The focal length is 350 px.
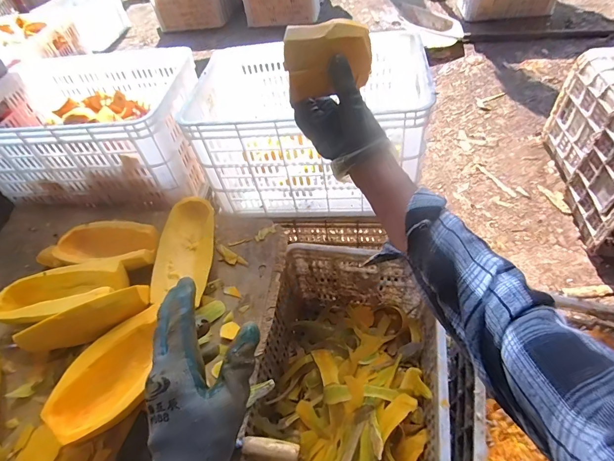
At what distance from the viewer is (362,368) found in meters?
0.736

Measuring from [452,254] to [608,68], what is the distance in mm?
1281

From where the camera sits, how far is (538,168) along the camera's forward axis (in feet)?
4.341

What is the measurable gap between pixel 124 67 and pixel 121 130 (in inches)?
15.15

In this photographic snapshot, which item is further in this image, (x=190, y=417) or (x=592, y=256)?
(x=592, y=256)

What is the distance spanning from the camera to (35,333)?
0.565 metres

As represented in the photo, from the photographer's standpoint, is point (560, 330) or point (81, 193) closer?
point (560, 330)

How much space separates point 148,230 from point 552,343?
706 mm

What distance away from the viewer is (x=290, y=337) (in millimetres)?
883

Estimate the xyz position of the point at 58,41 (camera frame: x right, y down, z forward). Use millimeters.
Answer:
(-898, -682, 1252)

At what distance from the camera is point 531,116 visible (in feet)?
5.021

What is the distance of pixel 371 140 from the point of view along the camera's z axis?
426mm

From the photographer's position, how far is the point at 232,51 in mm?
895

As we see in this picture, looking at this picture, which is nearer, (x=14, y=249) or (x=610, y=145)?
(x=14, y=249)

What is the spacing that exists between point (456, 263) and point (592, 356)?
127 mm

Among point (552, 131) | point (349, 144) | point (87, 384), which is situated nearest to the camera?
point (349, 144)

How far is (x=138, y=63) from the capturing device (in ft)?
3.161

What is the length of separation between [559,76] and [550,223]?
1.123 metres

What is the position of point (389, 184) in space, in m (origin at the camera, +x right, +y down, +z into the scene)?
(0.100, -0.056, 0.417)

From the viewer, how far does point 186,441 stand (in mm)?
252

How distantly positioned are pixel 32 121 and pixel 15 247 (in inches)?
14.77

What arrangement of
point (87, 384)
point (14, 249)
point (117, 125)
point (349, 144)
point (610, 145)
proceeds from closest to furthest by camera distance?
point (349, 144) → point (87, 384) → point (117, 125) → point (14, 249) → point (610, 145)

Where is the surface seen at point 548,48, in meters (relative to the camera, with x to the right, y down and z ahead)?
(1.379, -1.040, 1.982)
